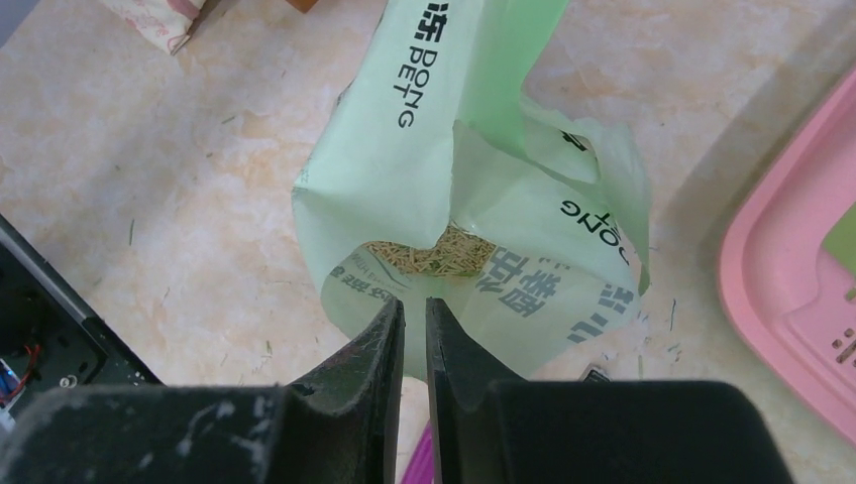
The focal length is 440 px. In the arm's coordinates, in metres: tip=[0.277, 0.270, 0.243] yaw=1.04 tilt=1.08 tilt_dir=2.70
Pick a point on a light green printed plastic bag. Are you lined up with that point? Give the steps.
Light green printed plastic bag: at (444, 151)
Where the gripper would land, going straight down: (462, 323)
Error right in the picture ~ 0.010 m, after correcting for the viewing angle (in raw pixels, the point is left of the landing spot)
Error up in the picture ~ 0.054 m
Picture right, in the arm's axes = (cos(yaw), sin(yaw)) = (cos(1.04), sin(1.04)) = (0.506, 0.862)
Picture up, in the arm's axes = (-sin(yaw), cos(yaw)) = (-0.862, 0.506)
Move = error right * picture right + error up * picture up = 0.010 * (0.506, 0.862) + 0.054 * (-0.862, 0.506) = (-0.041, 0.036) m
Target = tip + move = (0.277, 0.270) + (-0.041, 0.036) = (0.236, 0.306) m
Length of the move = sqrt((-0.041)**2 + 0.036**2) = 0.055 m
Lined up (within 0.02 m)? 0.055 >= 0.02, so no
